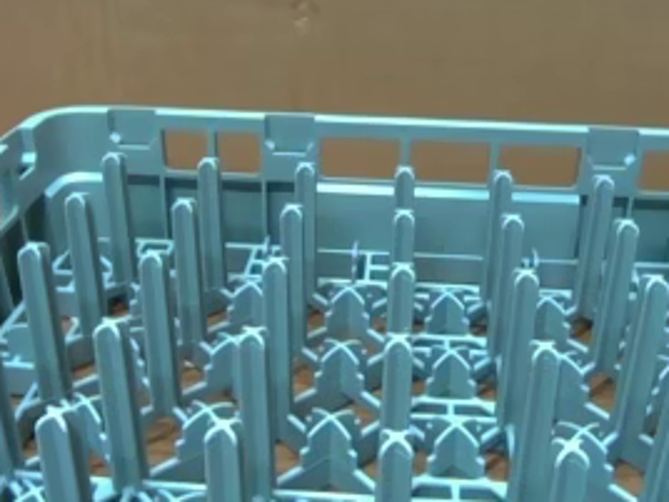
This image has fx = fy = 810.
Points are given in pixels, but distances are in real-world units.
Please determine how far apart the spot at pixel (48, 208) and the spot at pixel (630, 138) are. approx. 0.342 m
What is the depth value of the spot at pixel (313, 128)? approx. 0.484 m
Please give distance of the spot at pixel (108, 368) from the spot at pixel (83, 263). approx. 0.130 m
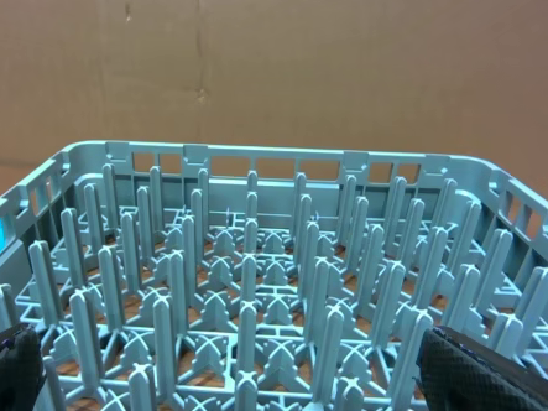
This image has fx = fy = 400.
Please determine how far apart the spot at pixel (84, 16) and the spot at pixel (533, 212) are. approx. 0.596 m
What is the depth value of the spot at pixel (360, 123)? approx. 0.591 m
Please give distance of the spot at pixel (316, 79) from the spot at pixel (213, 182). approx. 0.214 m
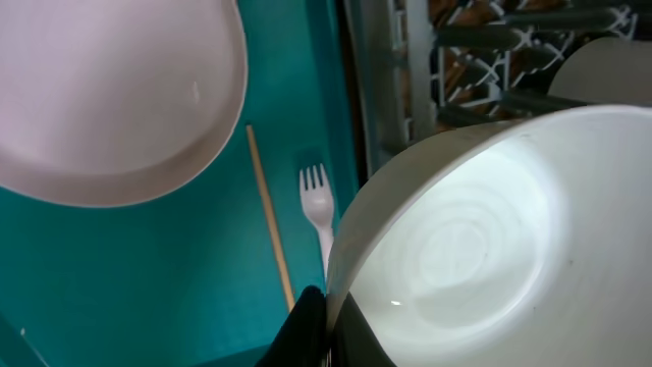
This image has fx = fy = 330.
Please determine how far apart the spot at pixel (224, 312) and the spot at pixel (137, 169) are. approx. 0.149 m
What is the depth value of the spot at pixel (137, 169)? approx. 0.224 m
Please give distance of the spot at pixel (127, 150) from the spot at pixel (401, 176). approx. 0.205 m
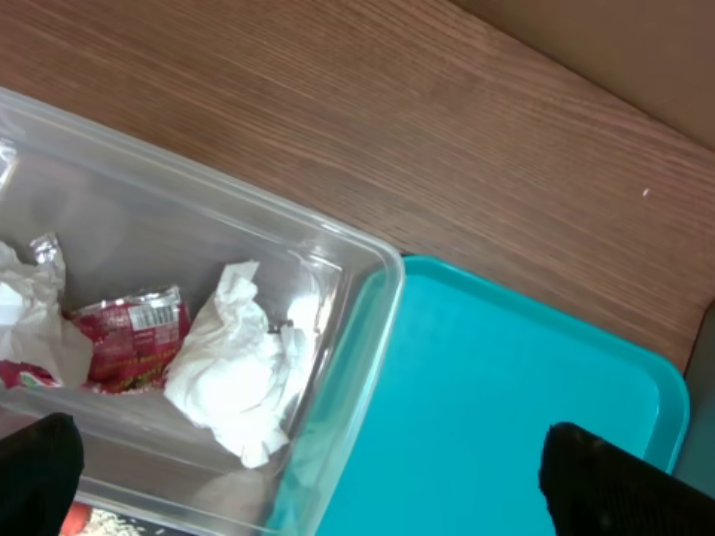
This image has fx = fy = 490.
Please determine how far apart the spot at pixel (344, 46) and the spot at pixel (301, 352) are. approx. 0.240 m
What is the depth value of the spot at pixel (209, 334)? approx. 0.303 m
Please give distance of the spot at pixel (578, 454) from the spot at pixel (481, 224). approx. 0.332 m
